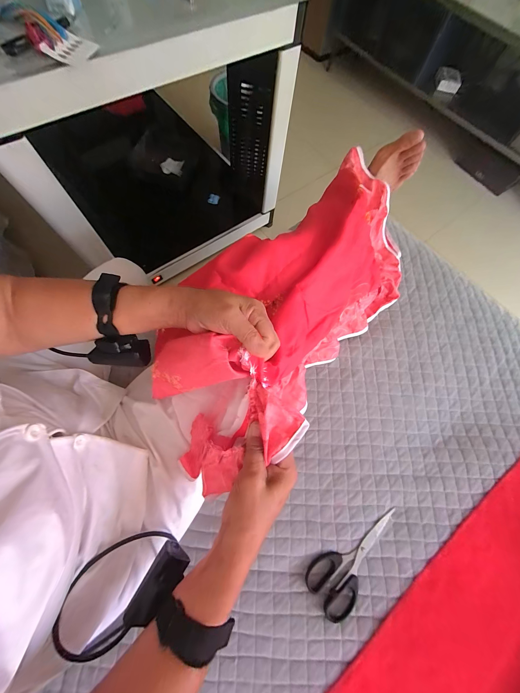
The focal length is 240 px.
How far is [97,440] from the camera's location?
30.5cm

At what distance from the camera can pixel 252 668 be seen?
1.038ft

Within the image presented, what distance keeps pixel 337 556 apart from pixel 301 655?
0.394 ft

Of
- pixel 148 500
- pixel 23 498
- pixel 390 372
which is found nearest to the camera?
pixel 23 498

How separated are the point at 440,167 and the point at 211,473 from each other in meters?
1.96

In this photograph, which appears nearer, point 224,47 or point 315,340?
point 315,340

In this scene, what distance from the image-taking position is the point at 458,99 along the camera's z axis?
1.38 metres

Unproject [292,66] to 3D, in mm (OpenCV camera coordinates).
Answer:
(83, -719, 628)

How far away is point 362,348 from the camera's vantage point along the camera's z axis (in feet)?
1.58

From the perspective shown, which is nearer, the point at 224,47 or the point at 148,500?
the point at 148,500

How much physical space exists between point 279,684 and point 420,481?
331 mm

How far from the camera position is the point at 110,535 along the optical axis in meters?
0.28

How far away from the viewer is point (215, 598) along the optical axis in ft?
0.72

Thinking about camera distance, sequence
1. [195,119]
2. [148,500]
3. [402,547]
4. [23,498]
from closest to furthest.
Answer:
[23,498]
[148,500]
[402,547]
[195,119]

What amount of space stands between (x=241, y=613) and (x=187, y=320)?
39.9 cm

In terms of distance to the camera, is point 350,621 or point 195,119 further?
point 195,119

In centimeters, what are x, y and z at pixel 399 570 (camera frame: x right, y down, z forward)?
(20.5, 33.0, 36.0)

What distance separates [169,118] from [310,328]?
1.38m

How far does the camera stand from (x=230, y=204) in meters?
1.21

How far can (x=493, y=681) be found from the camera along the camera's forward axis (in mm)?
312

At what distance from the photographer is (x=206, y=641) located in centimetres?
20.9

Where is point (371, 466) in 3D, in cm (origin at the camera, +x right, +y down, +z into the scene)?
(18.4, 19.9, 40.6)

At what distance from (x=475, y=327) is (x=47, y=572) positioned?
0.74m
